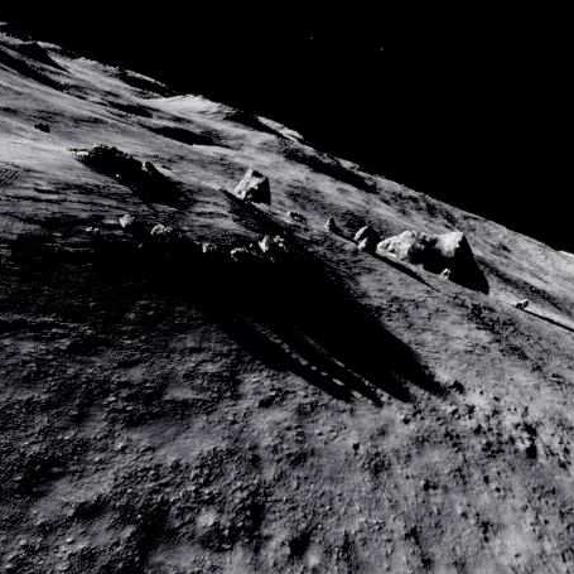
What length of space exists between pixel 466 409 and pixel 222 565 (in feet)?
44.1

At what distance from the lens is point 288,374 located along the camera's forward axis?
14.3 metres

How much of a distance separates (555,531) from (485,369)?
1139 cm

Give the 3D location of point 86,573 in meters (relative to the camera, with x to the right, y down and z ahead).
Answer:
(-3.02, 4.22, 6.38)

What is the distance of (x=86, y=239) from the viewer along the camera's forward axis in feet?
48.7

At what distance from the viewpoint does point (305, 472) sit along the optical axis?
417 inches

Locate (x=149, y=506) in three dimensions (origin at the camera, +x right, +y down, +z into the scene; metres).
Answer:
(-2.56, 3.97, 7.79)

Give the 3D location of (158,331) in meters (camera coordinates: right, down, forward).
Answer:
(-4.09, 1.32, 12.74)

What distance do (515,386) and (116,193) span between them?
908 inches

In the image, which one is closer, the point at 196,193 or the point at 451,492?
the point at 451,492

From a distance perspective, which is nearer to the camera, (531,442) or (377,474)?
(377,474)

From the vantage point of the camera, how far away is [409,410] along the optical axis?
51.9 ft

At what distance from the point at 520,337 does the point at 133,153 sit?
59794 millimetres

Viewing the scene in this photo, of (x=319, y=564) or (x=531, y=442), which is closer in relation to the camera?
(x=319, y=564)

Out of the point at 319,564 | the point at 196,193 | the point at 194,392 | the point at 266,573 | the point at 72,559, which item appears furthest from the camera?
the point at 196,193

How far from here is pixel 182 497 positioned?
27.2 feet

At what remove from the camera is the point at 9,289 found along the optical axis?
35.4ft

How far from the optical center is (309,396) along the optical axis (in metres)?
13.7

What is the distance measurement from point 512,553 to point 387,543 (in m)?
3.90

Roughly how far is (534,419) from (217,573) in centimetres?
1772

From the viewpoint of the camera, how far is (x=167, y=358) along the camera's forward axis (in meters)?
11.9

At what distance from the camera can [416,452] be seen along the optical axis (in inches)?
535

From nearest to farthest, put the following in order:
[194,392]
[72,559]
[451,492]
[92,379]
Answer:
[72,559], [92,379], [194,392], [451,492]
